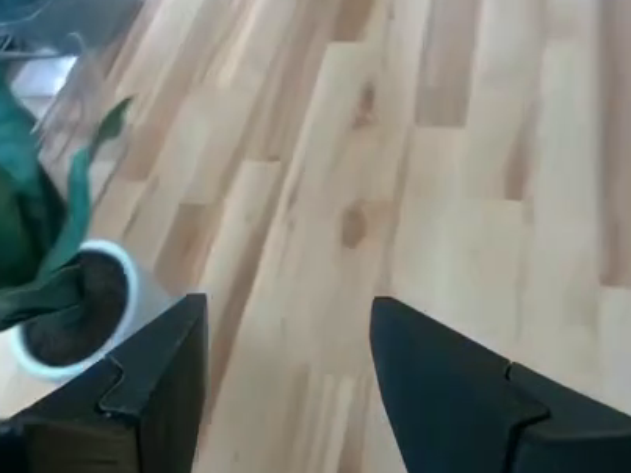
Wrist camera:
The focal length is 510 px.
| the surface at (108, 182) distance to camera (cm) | 47.2 |
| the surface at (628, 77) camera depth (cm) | 42.5 |
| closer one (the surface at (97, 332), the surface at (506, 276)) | surface at (97, 332) |
